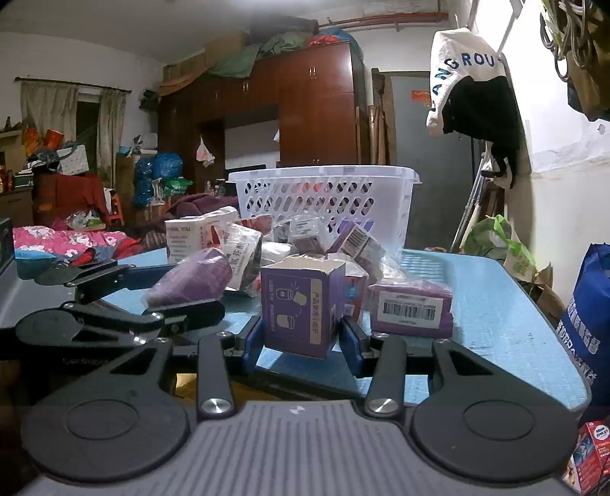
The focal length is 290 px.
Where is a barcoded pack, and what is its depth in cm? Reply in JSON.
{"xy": [412, 309], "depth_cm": 18.7}
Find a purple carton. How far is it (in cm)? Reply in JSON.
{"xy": [300, 309], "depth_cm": 12.6}
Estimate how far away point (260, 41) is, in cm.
261.6
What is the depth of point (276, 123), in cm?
315.2
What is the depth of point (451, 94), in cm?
101.4
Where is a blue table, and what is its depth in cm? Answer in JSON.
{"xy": [495, 324], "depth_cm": 19.5}
